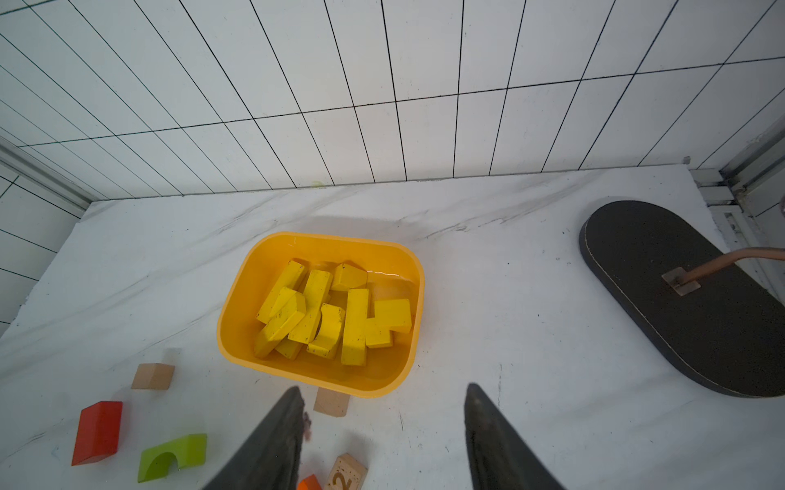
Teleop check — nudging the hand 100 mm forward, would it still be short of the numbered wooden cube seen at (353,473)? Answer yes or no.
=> no
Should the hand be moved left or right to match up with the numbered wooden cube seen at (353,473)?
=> left
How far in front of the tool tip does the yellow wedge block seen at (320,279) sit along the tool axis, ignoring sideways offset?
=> 255 mm
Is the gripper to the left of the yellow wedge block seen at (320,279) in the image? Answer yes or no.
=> no
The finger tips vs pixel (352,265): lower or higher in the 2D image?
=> lower
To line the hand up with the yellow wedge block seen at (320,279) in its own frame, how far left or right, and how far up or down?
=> left: 87 mm, down: 123 mm
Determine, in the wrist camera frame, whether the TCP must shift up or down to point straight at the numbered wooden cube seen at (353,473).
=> down
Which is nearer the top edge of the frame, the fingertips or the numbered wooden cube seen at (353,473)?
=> the fingertips
